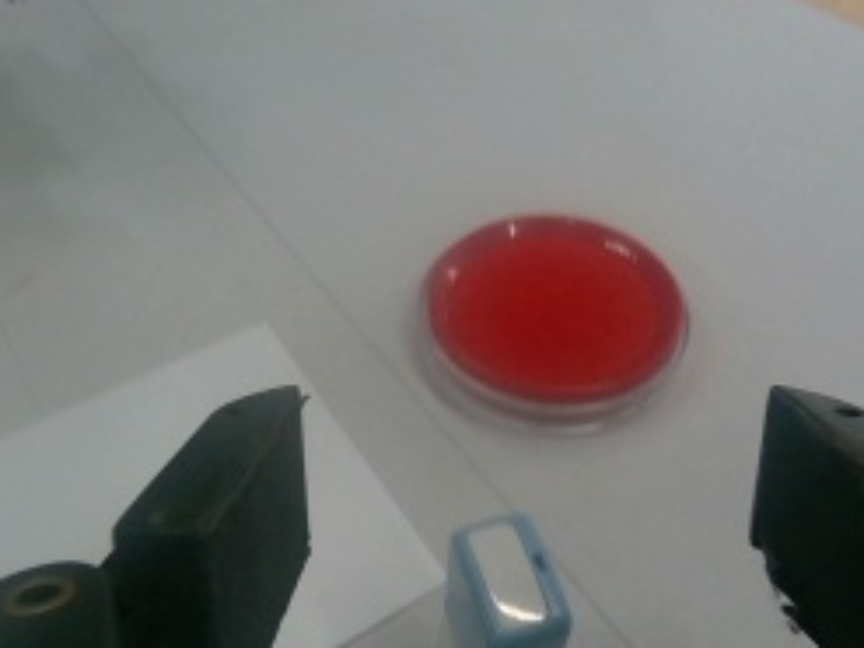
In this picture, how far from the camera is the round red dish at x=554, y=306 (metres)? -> about 0.229 metres
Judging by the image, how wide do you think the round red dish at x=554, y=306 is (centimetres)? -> about 7.4 centimetres
